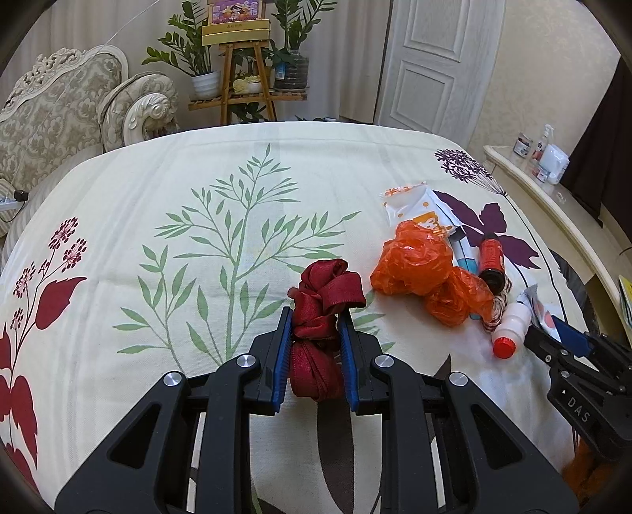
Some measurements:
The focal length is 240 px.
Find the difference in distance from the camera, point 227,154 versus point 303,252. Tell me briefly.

Estimated 3.5 inches.

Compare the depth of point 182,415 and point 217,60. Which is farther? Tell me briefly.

Point 217,60, I'd say.

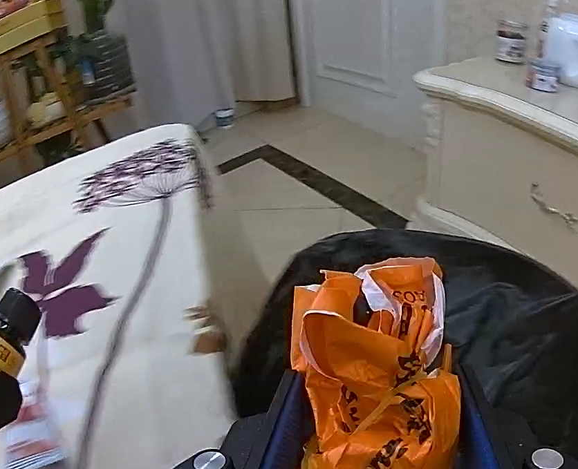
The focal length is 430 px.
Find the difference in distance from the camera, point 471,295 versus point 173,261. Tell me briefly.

Estimated 2.7 inches.

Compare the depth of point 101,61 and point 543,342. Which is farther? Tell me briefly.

Point 101,61, I'd say.

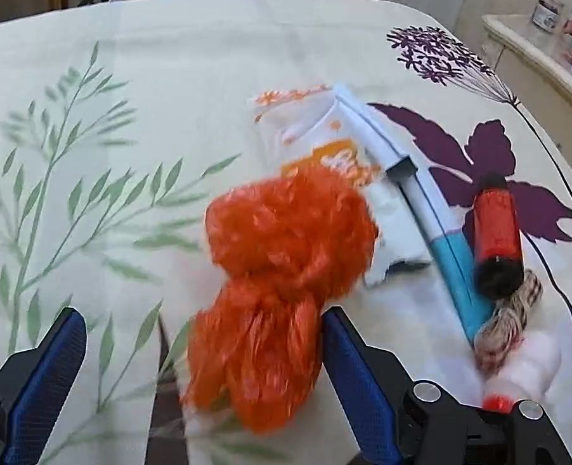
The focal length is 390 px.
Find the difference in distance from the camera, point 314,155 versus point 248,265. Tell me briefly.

Estimated 1.9 inches.

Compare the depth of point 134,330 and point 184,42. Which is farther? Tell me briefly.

Point 184,42, I'd say.

